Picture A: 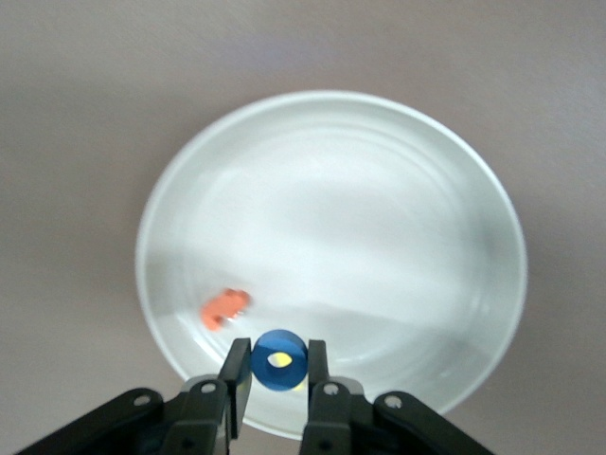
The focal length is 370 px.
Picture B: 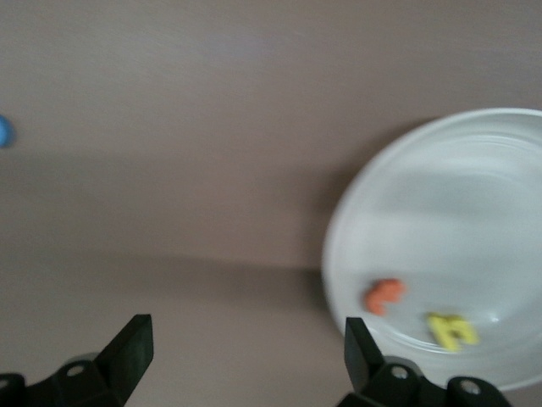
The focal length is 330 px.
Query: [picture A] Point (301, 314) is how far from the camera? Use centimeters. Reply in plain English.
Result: Seen from the camera, point (301, 314) lies at a depth of 21.9 cm.
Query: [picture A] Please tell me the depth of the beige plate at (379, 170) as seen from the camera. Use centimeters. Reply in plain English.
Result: The beige plate at (379, 170) appears at a camera distance of 18.8 cm.
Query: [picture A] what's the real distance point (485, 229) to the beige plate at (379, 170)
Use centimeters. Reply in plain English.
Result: The distance of point (485, 229) from the beige plate at (379, 170) is about 6.1 cm.
